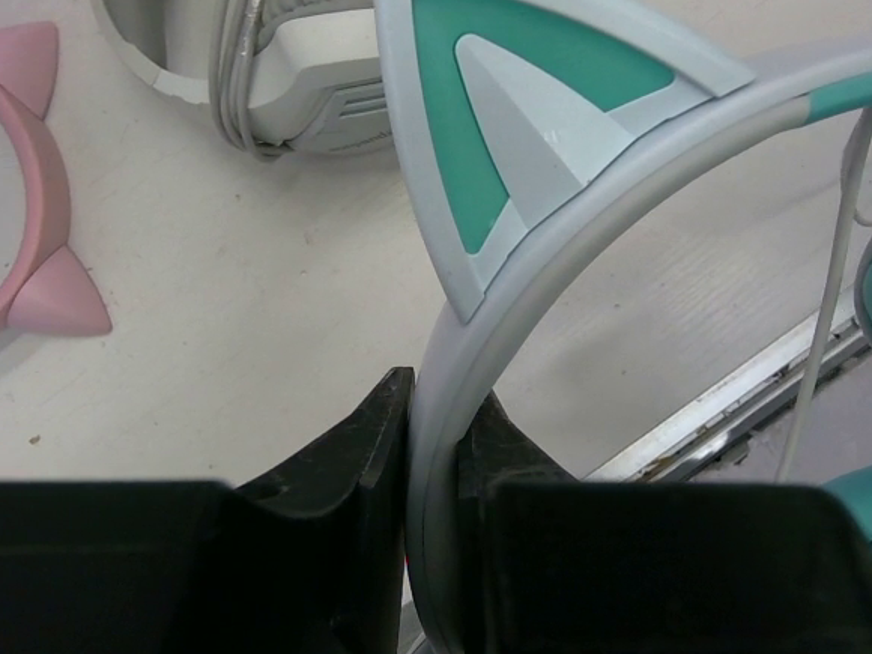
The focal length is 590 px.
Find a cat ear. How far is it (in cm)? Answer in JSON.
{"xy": [26, 48], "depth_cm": 31.0}
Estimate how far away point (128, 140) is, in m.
0.326
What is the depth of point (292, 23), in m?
0.230
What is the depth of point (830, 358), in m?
0.330
